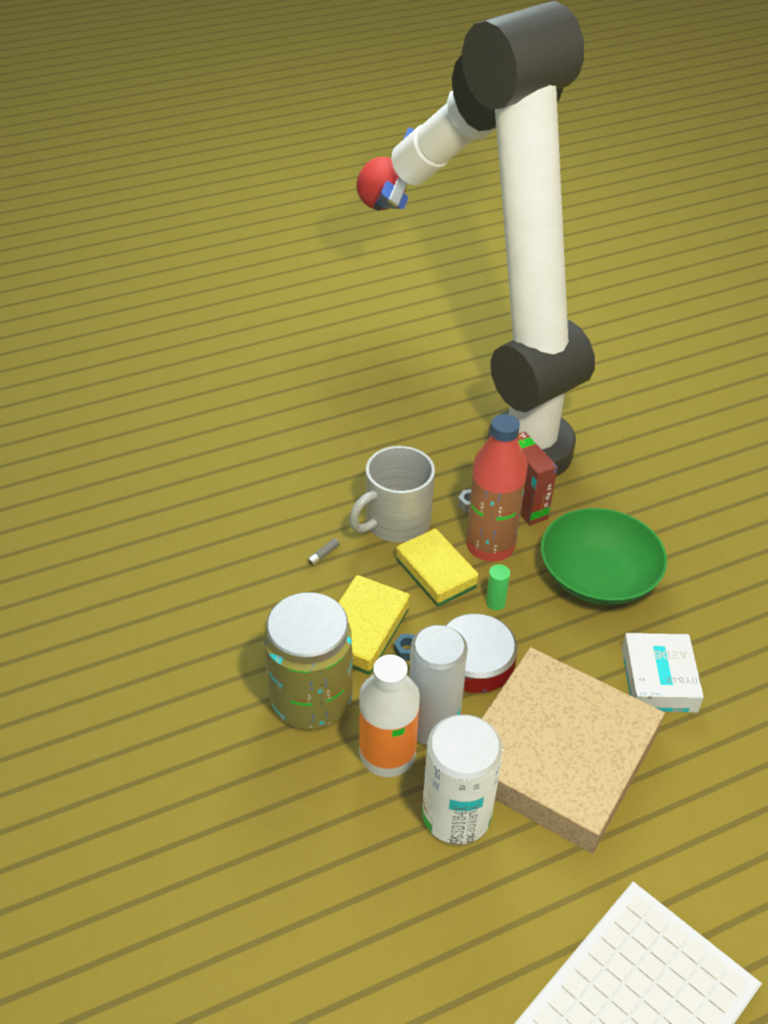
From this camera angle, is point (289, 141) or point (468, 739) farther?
point (289, 141)

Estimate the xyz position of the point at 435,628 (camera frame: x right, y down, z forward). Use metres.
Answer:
(0.049, 0.110, 1.018)

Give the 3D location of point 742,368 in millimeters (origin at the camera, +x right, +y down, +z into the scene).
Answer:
(507, -203, 1528)

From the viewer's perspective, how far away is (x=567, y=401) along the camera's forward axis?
4.823 ft

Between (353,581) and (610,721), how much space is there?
31.8 cm

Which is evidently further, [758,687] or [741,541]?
[741,541]

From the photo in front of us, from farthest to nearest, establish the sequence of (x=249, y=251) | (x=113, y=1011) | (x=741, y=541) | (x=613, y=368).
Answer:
1. (x=249, y=251)
2. (x=613, y=368)
3. (x=741, y=541)
4. (x=113, y=1011)

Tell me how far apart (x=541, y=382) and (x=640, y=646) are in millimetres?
321

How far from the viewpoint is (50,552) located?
1260 millimetres

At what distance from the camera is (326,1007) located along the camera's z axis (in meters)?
0.903

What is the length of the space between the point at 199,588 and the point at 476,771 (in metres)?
0.438

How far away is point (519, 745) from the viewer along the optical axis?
1.042m

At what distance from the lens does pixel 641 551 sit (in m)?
1.252

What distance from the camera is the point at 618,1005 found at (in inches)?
35.08

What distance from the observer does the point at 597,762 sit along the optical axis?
1.031m

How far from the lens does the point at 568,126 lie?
6.724 ft

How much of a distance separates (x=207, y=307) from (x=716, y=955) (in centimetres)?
111.5

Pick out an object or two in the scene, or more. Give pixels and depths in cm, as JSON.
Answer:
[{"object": "bottle", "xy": [497, 492], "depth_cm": 118.1}, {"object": "cylinder", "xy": [497, 587], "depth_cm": 118.1}]
